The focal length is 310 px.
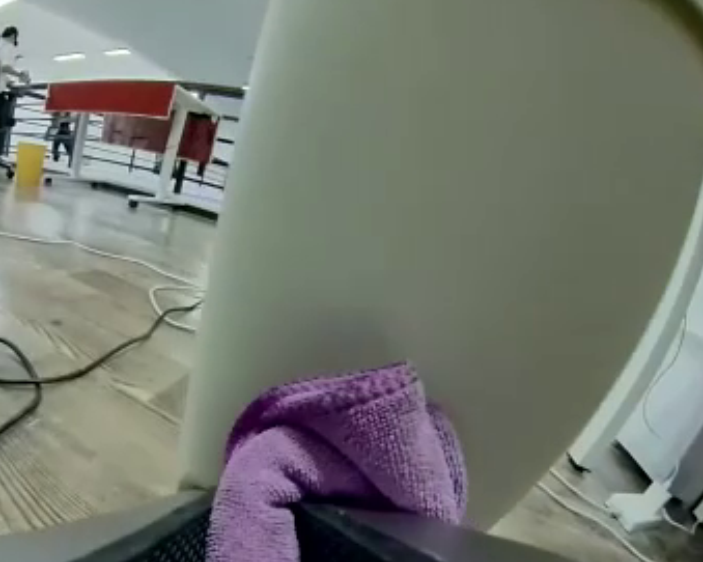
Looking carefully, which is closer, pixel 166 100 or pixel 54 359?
pixel 54 359

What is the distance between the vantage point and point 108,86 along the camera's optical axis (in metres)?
1.45

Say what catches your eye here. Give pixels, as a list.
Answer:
- cream trash bin [480, 181]

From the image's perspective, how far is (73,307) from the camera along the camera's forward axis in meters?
0.39

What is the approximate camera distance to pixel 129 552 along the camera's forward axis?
40 mm

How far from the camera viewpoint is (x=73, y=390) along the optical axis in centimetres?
23.9

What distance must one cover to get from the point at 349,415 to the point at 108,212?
1662 millimetres

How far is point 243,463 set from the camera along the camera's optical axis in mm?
85

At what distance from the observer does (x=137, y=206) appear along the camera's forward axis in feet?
5.42

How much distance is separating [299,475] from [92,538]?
0.207 feet

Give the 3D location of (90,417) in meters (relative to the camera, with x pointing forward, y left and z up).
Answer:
(0.221, 0.256, -0.132)

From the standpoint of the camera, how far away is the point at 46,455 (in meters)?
0.16

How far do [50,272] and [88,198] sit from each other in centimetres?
143.2

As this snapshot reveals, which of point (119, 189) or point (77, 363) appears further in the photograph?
point (119, 189)

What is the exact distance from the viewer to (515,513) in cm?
36.4

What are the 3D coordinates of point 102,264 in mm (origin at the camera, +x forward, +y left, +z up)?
(607, 586, 64)

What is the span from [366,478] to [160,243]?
113.9 centimetres

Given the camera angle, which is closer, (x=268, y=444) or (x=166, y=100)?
(x=268, y=444)
